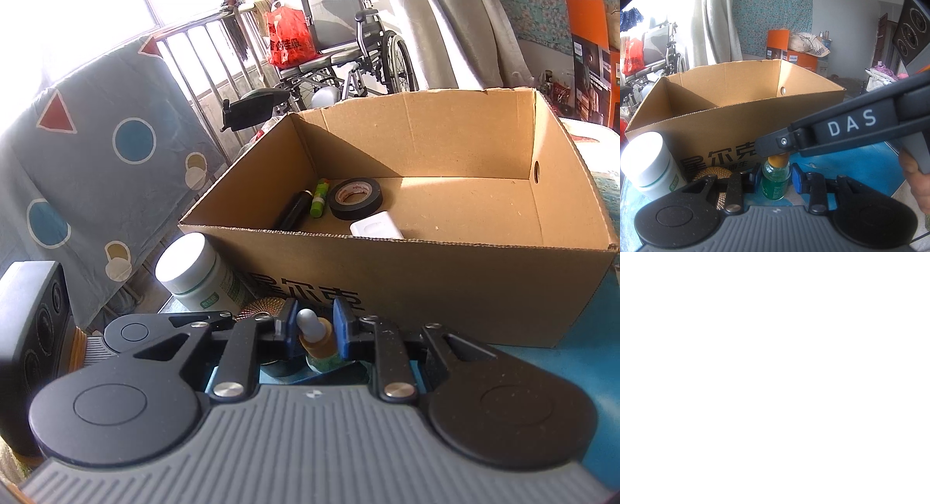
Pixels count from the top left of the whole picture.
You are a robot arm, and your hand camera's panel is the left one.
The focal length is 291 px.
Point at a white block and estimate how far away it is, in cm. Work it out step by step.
Location: (376, 228)
Edge pixels: (352, 223), (396, 225)
Size in pixels = sqrt((396 - 352)^2 + (225 - 223)^2) = 44 px
Physical size ≈ 4.5 cm
Depth = focal length * physical size / size in pixels = 291 * 4.5 / 44 = 29.8 cm
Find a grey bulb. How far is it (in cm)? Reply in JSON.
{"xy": [310, 323], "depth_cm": 12.7}
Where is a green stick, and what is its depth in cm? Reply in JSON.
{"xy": [318, 197], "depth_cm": 36.8}
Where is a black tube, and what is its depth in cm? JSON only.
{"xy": [292, 211], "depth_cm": 36.9}
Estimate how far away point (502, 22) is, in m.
0.746
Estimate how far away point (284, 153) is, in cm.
36.1
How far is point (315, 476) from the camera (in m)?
0.034
